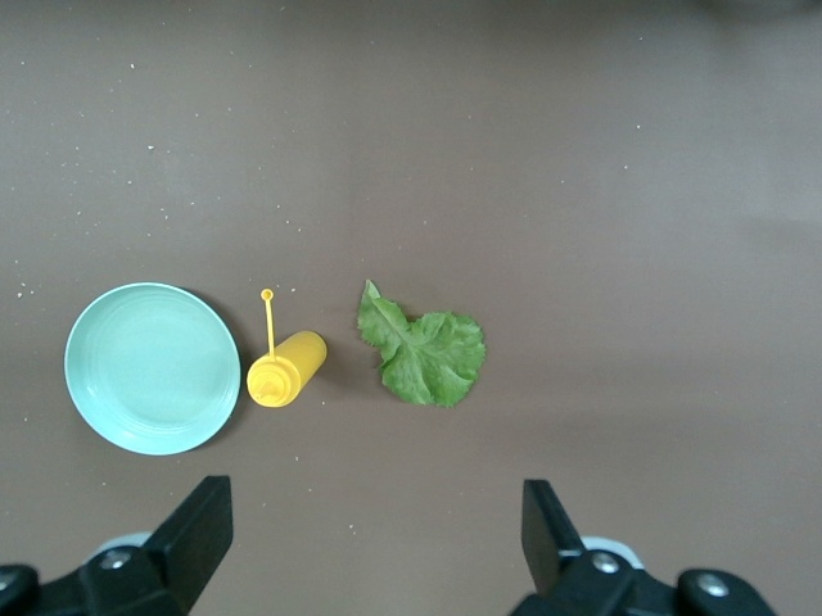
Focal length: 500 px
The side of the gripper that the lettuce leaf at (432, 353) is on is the right.
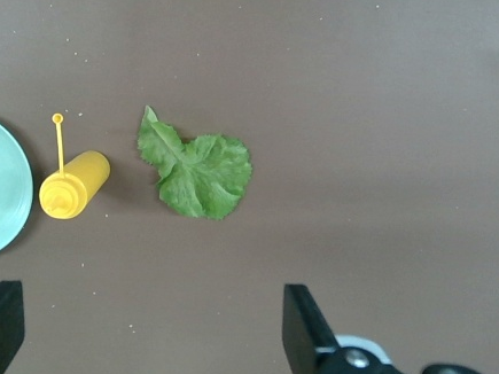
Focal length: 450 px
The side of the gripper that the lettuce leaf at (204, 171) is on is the right.
